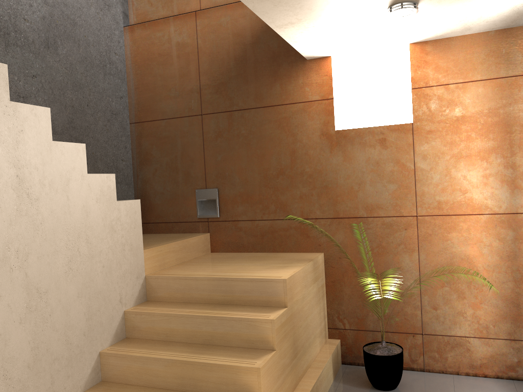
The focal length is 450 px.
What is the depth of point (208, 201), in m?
4.101
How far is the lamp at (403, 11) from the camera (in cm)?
269.1
